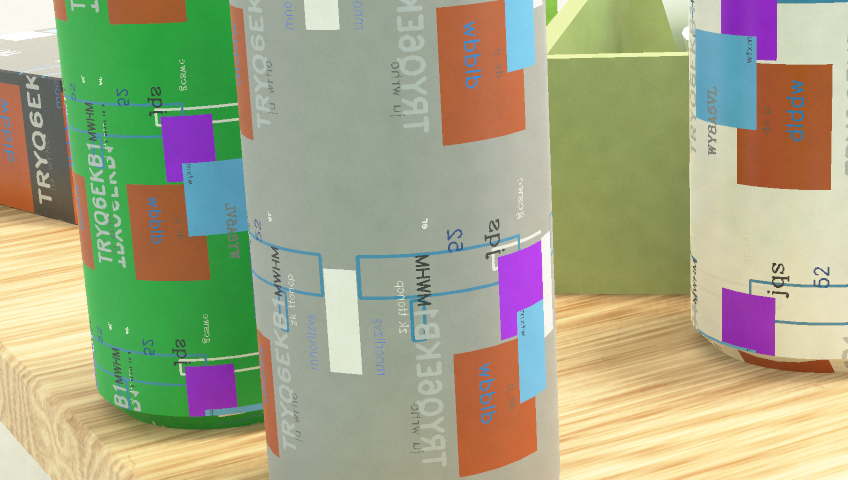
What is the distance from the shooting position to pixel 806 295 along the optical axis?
0.41 metres

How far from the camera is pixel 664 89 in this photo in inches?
18.93

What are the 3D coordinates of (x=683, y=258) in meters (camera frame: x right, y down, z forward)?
(0.081, 0.006, 0.494)

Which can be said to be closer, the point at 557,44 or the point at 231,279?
the point at 231,279

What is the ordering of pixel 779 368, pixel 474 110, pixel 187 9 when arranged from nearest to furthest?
pixel 474 110 → pixel 187 9 → pixel 779 368

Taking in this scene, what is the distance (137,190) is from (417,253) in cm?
10.2

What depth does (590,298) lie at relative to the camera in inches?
19.70

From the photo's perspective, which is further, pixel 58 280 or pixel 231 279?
pixel 58 280

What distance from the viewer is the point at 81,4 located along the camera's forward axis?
0.38 meters

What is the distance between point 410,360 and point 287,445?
1.49 inches

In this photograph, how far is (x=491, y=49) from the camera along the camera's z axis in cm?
31.2

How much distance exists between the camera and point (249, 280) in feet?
1.30

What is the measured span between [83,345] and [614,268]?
0.17m

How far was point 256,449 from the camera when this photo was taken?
1.295 ft

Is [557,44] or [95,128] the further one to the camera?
[557,44]

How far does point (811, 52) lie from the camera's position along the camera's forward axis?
0.40m

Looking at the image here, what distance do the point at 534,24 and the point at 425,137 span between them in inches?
1.36

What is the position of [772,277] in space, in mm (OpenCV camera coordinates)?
(91, 10, 417)

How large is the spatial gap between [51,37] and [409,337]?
1.501 feet

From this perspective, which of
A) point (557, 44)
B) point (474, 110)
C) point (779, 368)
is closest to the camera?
point (474, 110)

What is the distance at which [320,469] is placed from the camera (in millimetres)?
333

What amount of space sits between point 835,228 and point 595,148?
10.0 centimetres

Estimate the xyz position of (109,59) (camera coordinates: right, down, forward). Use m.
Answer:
(-0.076, -0.043, 0.382)
